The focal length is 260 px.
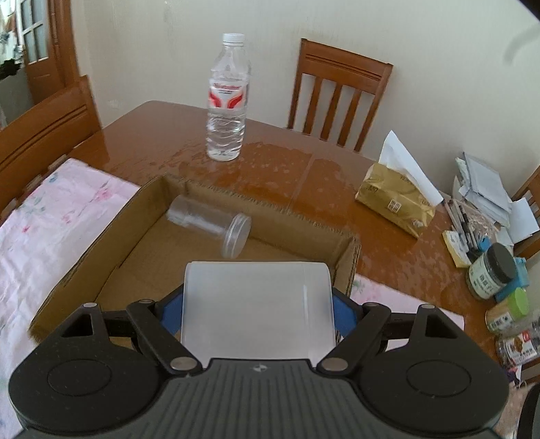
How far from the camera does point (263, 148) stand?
48.0 cm

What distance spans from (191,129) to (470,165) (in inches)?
43.29

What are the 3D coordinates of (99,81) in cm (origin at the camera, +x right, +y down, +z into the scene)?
(-120.6, -101.3, 133.6)

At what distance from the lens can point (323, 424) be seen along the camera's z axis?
0.036 m

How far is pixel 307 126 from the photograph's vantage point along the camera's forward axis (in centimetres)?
109.3

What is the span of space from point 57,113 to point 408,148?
51.80 inches

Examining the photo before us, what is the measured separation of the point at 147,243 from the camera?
0.292 meters

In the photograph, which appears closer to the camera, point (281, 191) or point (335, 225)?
point (335, 225)

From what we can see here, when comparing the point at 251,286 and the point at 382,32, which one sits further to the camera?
the point at 382,32

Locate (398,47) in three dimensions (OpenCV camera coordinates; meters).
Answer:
(0.521, -0.697, 0.758)

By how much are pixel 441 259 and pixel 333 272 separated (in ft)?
0.714

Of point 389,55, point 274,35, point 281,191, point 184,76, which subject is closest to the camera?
point 281,191

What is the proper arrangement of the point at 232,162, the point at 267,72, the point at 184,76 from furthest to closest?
the point at 184,76 → the point at 267,72 → the point at 232,162

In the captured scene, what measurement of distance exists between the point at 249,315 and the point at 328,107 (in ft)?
3.569

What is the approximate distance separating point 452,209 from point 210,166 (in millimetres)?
489

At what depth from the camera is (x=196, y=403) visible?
0.040 meters

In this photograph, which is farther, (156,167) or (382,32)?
(382,32)

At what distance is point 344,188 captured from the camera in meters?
0.433

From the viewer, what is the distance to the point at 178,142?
467 millimetres

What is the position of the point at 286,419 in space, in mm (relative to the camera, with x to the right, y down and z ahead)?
(4, 38, 37)

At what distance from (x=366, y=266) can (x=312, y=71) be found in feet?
2.932

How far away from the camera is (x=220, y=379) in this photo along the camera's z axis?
0.161ft

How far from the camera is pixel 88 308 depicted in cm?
7.4
